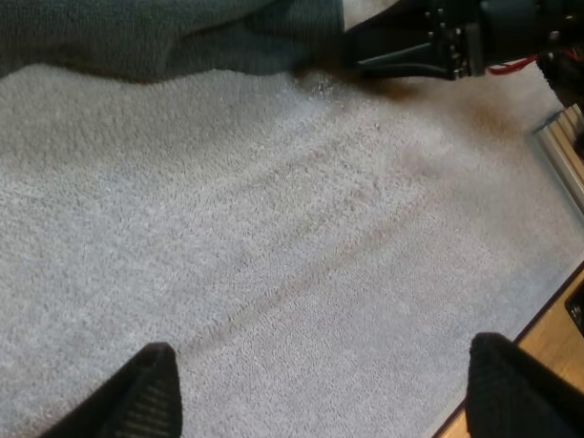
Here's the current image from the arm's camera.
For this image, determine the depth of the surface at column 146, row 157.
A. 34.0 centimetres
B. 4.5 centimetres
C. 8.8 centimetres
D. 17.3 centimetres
A.
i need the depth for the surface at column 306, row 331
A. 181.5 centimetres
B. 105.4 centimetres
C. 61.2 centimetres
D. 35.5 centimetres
D.
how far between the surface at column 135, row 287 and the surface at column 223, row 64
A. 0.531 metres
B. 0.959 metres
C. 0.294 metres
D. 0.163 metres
D.
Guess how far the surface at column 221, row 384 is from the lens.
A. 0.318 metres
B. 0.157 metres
A.
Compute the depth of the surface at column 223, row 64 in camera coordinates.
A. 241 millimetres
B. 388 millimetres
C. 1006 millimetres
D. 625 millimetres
B.
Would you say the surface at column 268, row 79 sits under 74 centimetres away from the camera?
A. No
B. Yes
B.
